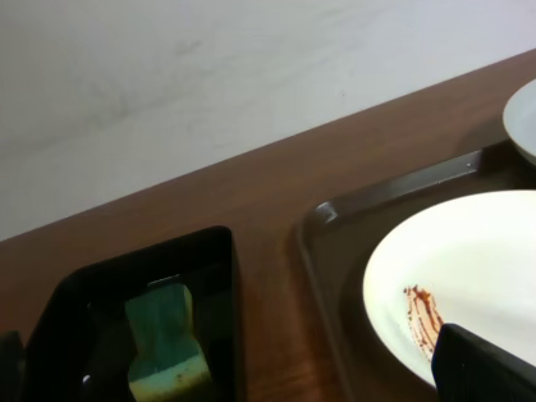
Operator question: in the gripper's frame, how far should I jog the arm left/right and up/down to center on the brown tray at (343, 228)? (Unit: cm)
10.4 centimeters right / 12.1 centimeters down.
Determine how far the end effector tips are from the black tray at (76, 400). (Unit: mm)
296 millimeters.
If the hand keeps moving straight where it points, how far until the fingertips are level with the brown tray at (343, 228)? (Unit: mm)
270 millimeters.
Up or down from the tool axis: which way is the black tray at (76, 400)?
Down.
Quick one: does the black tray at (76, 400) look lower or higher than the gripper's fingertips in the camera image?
Lower.
